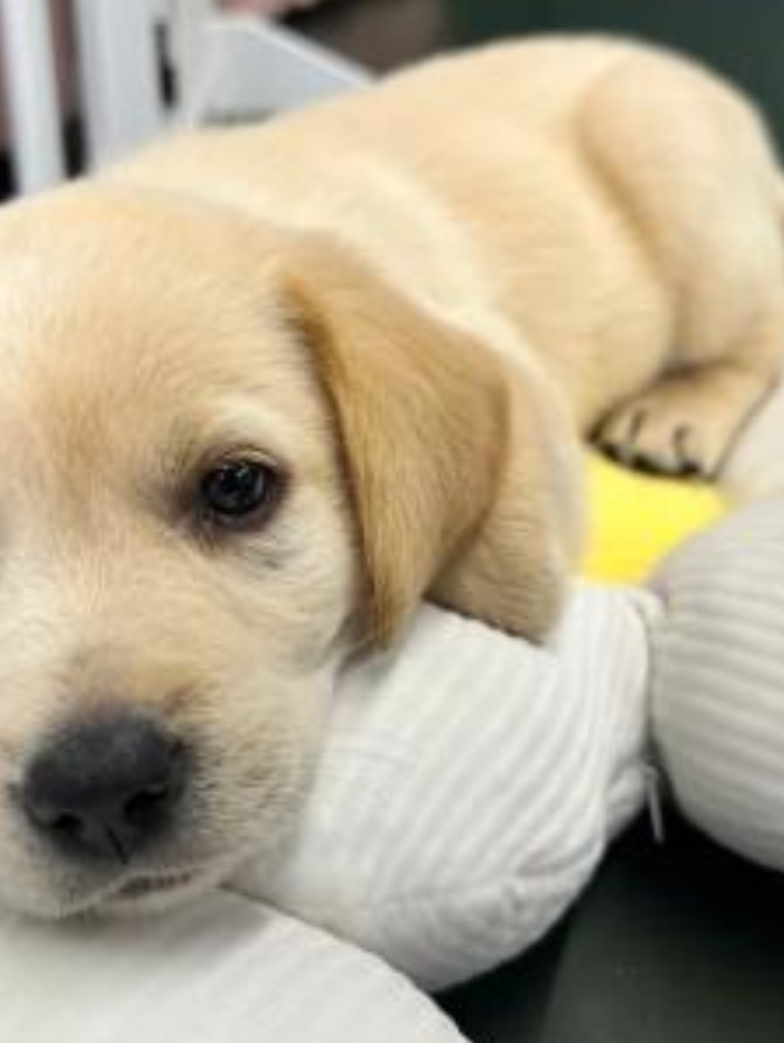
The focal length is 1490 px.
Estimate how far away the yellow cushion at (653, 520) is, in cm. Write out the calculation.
Opposite edges: (586, 509), (723, 509)
Real size ≈ 3.6 cm
Size in pixels = 723 − 586 = 137 px
Distance from the camera = focal length × real size / size in pixels = 1490 × 3.6 / 137 = 39.2 cm
